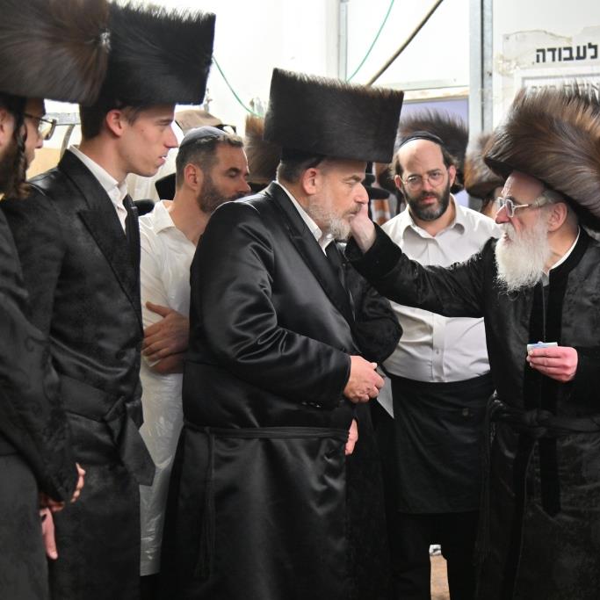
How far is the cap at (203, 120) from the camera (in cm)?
470.0
